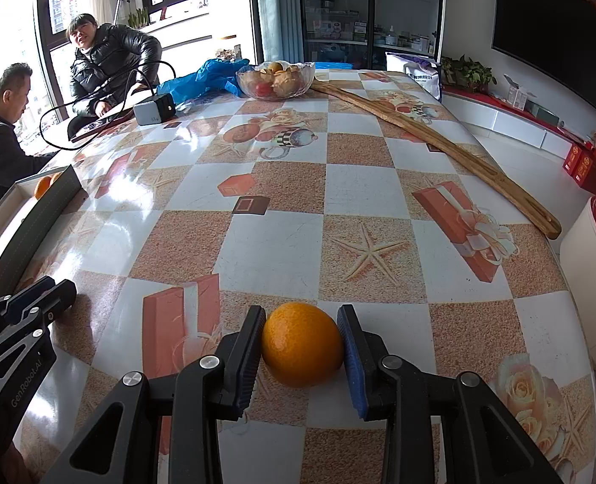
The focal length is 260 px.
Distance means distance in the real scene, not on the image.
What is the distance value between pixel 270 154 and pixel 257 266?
5.08 inches

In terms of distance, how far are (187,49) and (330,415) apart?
1933mm

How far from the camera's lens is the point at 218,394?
0.066 m

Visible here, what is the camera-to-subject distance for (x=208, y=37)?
1.199m

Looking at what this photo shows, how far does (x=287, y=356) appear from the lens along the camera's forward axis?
90 millimetres

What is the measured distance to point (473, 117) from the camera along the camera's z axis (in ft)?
4.658

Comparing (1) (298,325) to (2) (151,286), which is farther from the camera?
(2) (151,286)

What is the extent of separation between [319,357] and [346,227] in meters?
0.098

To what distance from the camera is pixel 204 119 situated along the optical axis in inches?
12.80

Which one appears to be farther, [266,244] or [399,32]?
[399,32]

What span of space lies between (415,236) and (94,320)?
21.9 cm

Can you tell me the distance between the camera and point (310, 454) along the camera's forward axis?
0.276 ft

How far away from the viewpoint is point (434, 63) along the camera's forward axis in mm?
1134

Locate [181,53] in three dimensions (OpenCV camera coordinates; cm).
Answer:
(-78.5, -126.4, 129.1)

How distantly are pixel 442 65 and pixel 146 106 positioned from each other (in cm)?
198.3

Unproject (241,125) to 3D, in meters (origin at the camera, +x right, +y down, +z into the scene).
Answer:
(-0.070, -0.143, 0.294)

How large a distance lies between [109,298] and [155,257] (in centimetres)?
4.4

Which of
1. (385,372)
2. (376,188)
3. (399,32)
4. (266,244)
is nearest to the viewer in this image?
(385,372)

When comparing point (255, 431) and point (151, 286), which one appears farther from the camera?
point (151, 286)

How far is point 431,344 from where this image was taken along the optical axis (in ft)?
0.373

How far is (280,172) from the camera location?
0.215 metres

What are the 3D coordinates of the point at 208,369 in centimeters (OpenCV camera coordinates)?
(-2.8, 3.9, 7.2)

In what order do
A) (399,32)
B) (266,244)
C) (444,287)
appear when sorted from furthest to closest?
(399,32), (266,244), (444,287)
